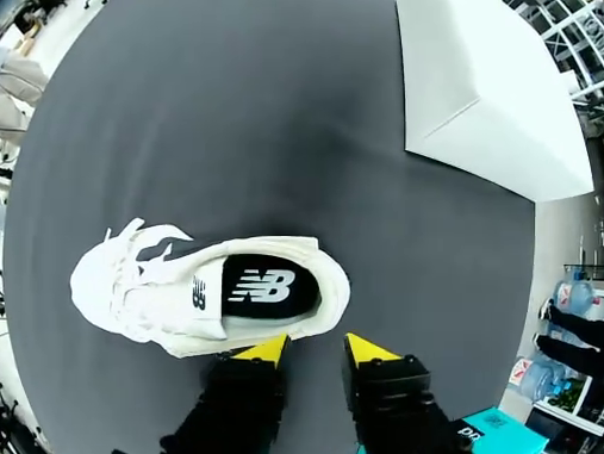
Query: distance the surface at (x=157, y=140) and the surface at (x=187, y=53)
Result: 14.4 centimeters.
Query: Please estimate how far the surface at (x=327, y=243) lies from the surface at (x=207, y=317).
Result: 15.1 centimeters.
Query: Depth comparison between the surface at (x=498, y=75) and the surface at (x=473, y=172): which is farther?
Result: The surface at (x=473, y=172).
Query: What depth does the camera see the surface at (x=378, y=42) at?
Result: 29.9 centimeters.
Query: depth of the surface at (x=187, y=53)
Result: 26.5 centimeters.
Query: From where this photo was taken, how far away is the surface at (x=207, y=317)?
Result: 14.5 centimeters.
Query: Work out how far the surface at (x=327, y=243) is from the camera's viewpoint.
Result: 26.1 centimeters.
